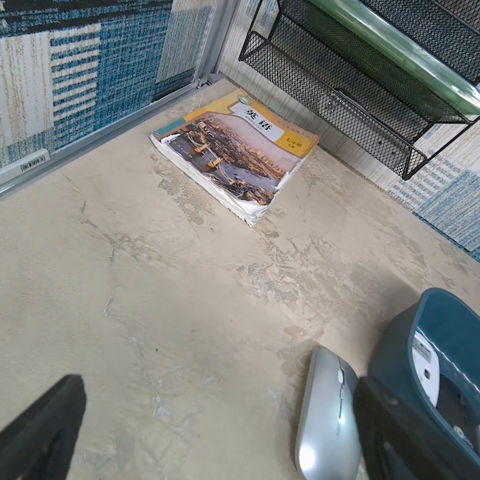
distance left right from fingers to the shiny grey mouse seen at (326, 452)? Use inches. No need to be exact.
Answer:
3 in right
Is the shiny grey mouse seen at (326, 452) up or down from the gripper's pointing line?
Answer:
down
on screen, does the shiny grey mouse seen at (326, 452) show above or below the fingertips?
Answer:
below
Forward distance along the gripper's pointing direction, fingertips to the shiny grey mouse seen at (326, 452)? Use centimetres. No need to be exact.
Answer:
6 cm
